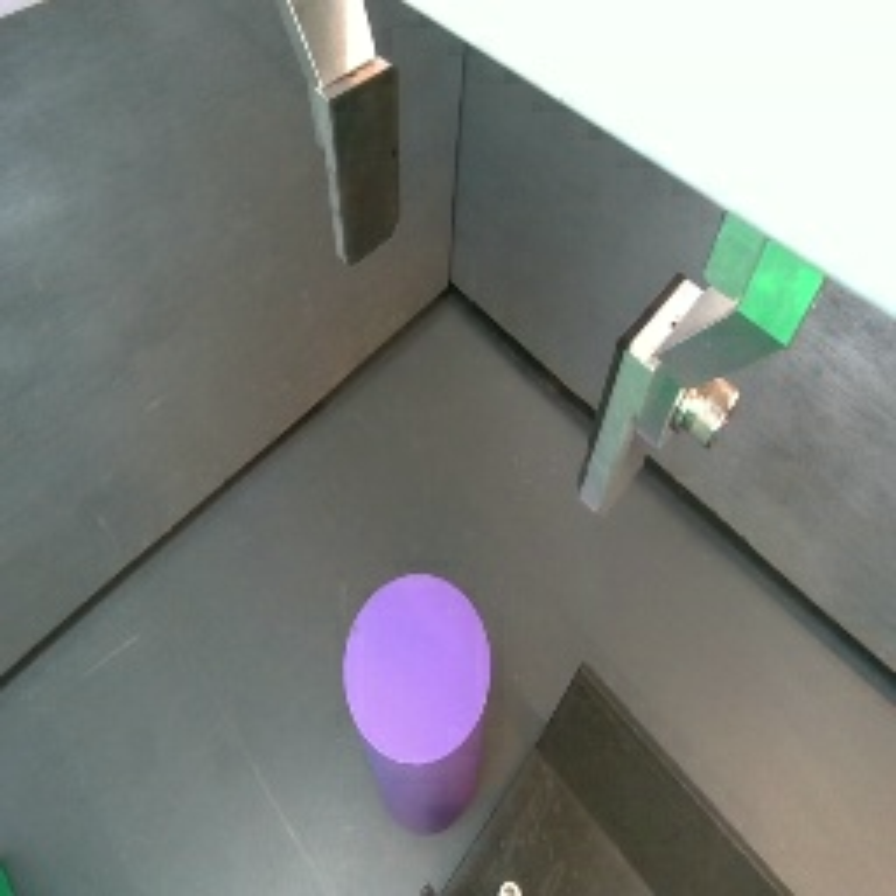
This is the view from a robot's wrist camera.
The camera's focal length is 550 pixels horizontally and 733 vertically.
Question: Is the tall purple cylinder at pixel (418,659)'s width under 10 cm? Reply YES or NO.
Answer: YES

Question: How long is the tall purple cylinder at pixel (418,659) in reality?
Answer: 9.6 cm

